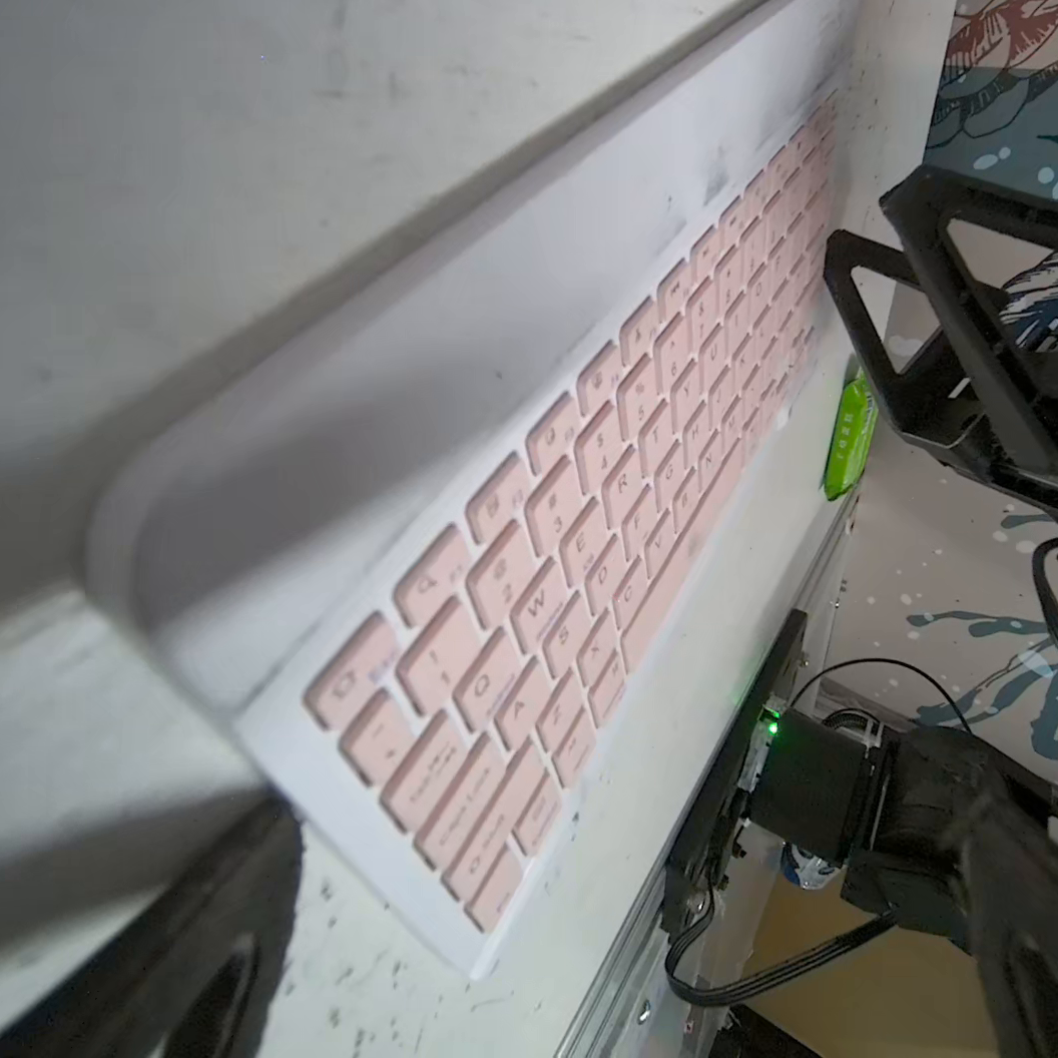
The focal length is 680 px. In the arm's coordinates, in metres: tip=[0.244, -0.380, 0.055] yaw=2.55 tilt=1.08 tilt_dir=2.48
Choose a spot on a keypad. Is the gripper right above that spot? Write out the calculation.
Keypad: at (584, 502)
Spot straight below the gripper: (405, 706)
Error right in the image ≈ 0.053 m
Error up in the image ≈ 0.008 m
Image right, in the arm's axes = (cos(yaw), sin(yaw)) = (cos(2.55), sin(2.55)) = (-0.830, 0.558)
Image up, in the arm's axes = (-sin(yaw), cos(yaw)) = (-0.558, -0.830)
Move = error right × image right + error up × image up = 0.053 × (-0.830, 0.558) + 0.008 × (-0.558, -0.830) = (-0.048, 0.023) m
New position = tip + move = (0.244, -0.380) + (-0.048, 0.023) = (0.196, -0.357) m
Distance to move = √((-0.048)² + 0.023²) = 0.053 m
Lined up (within 0.02 m)? 0.053 ≥ 0.02, so no
